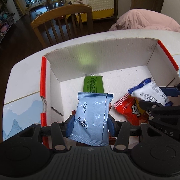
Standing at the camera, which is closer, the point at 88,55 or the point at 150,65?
the point at 88,55

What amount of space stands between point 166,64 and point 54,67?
10.69 inches

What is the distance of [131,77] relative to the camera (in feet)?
0.91

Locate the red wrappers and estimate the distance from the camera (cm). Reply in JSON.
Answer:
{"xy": [130, 109], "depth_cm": 21.1}

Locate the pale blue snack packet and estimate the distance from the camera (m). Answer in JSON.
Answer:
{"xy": [92, 117], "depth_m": 0.143}

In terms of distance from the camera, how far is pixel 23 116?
0.25 m

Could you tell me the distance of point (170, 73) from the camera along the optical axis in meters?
0.19

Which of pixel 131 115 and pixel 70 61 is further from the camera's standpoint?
pixel 70 61

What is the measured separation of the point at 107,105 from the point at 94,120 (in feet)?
0.09

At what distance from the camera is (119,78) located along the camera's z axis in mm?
280

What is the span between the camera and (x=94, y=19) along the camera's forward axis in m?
1.53

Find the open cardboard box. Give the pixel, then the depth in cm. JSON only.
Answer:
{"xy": [105, 55], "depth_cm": 23.5}

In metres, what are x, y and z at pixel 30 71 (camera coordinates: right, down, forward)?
(-0.213, -0.067, 0.323)

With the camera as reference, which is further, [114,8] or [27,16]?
[27,16]

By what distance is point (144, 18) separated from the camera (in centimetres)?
48.7

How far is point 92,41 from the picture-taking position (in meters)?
0.20

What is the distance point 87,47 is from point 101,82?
89mm

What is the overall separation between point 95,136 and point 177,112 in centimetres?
11.2

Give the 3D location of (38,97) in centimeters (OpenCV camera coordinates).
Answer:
(-15.1, 2.0, 27.6)

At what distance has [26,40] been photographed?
1.75m
